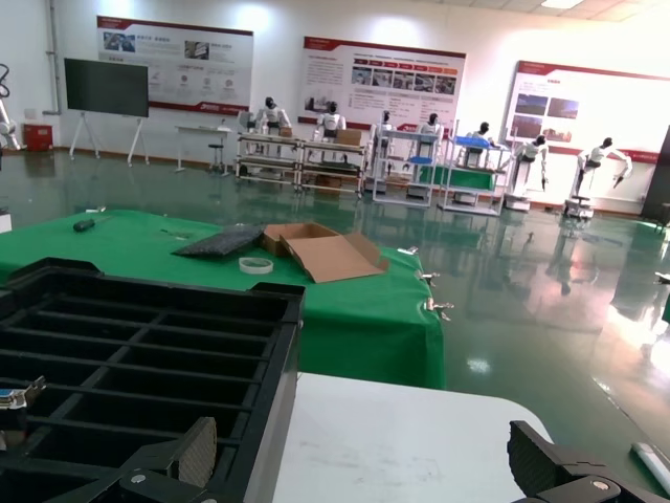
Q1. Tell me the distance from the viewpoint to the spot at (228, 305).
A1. 0.50 m

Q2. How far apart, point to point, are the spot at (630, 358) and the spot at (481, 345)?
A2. 1.08 m

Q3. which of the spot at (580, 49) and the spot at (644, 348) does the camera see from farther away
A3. The spot at (580, 49)

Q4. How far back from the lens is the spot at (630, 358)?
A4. 2.81 m

